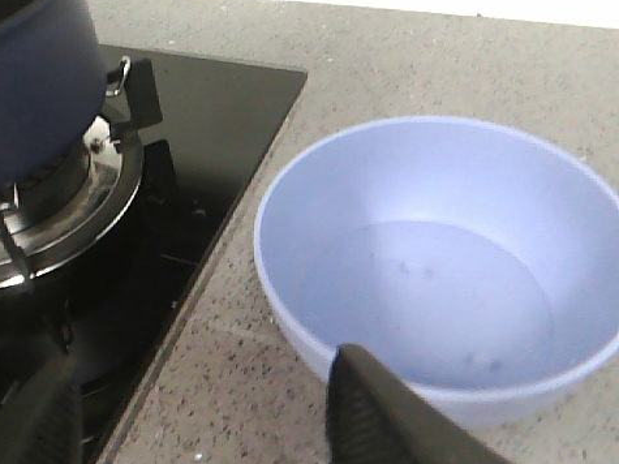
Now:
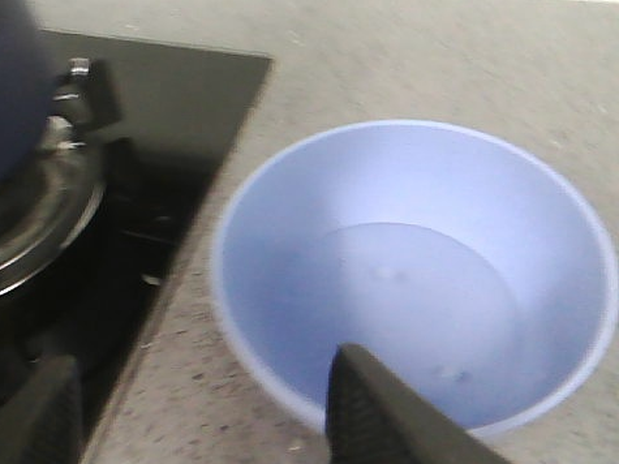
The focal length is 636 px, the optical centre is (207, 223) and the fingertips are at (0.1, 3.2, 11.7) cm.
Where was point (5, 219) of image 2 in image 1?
[47, 206]
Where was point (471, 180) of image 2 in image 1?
[501, 178]
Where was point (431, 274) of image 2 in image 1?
[461, 269]
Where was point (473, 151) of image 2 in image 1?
[503, 148]
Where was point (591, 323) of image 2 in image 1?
out of view
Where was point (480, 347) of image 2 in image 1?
[511, 337]
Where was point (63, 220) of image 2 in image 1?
[103, 209]
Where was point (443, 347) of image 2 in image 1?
[474, 336]
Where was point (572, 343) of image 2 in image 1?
[604, 326]
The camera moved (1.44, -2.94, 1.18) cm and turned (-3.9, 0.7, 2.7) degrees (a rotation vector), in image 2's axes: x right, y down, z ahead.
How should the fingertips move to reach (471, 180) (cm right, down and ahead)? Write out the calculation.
Same point in image 1: (501, 178)
Lens distortion: small
With the camera's turn undone = (501, 178) rotated by (3.9, -0.7, -2.7) degrees = (490, 121)
Shift in y = 121 - 180 = -59 px
Pixels from centre = 121 - 223 = -102 px
Depth = (focal length × move down - pixels from centre × move ahead) / shift = (636 × (-2.94) - (-102) × 1.18) / (-59) = (-1869.84 - (-120.36)) / (-59) = -1749.48 / (-59) = 29.7 cm
Right of the camera = (x - centre x) × depth / focal length = (471 - 207) × 29.7 / 636 = 12.3 cm
Down from the camera = (y - centre y) × depth / focal length = (180 - 223) × 29.7 / 636 = -2.0 cm
Offset = (right, down, depth) - fingertips = (12.3, -2.0, 29.7) - (0.1, 3.2, 11.7) = (12.2, -5.2, 18.0) cm
Would the fingertips close on that exact spot? no
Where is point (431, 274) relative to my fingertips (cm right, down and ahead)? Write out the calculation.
Same point in image 1: (461, 269)
Lens distortion: small
With the camera's turn undone = (461, 269) rotated by (3.9, -0.7, -2.7) degrees = (452, 214)
Shift in y = 214 - 274 = -60 px
Pixels from centre = 214 - 223 = -9 px
Depth = (focal length × move down - pixels from centre × move ahead) / shift = (636 × (-2.94) - (-9) × 1.18) / (-60) = (-1869.84 - (-10.62)) / (-60) = -1859.22 / (-60) = 31.0 cm
Right of the camera = (x - centre x) × depth / focal length = (431 - 207) × 31.0 / 636 = 10.9 cm
Down from the camera = (y - centre y) × depth / focal length = (274 - 223) × 31.0 / 636 = 2.5 cm
Offset = (right, down, depth) - fingertips = (10.9, 2.5, 31.0) - (0.1, 3.2, 11.7) = (10.8, -0.7, 19.3) cm
Would the fingertips close on that exact spot? no
